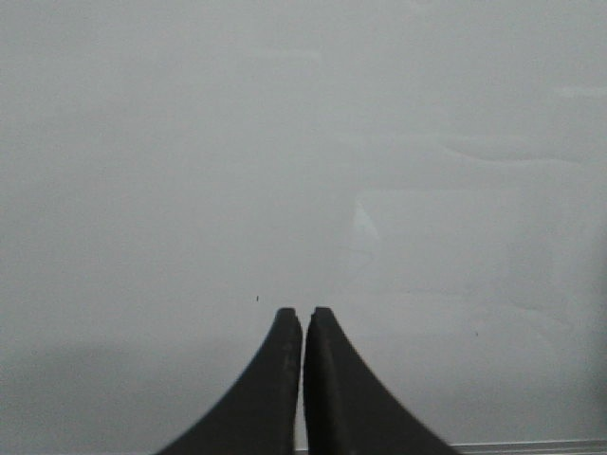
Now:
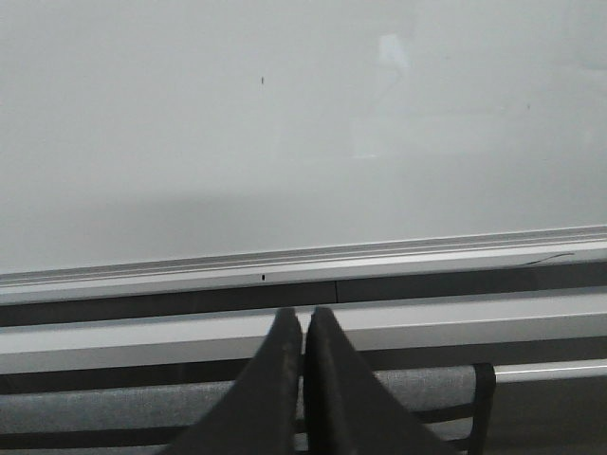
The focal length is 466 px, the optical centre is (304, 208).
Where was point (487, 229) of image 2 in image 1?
[453, 441]
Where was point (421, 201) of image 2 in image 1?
hidden
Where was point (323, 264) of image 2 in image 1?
out of view
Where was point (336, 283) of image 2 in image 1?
out of view
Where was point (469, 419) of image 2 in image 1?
out of view
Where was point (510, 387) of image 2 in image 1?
out of view
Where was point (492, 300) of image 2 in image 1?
out of view
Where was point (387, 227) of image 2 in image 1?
hidden
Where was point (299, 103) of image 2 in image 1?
hidden
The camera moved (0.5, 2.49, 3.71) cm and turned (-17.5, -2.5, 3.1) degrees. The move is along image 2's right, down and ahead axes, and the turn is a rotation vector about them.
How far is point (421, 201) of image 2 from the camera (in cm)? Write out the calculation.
Same point in image 1: hidden, so can't triangulate
Depth ≈ 19.7 cm
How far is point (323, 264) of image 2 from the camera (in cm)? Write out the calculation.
Same point in image 1: out of view, so can't triangulate
Depth ≈ 21.8 cm
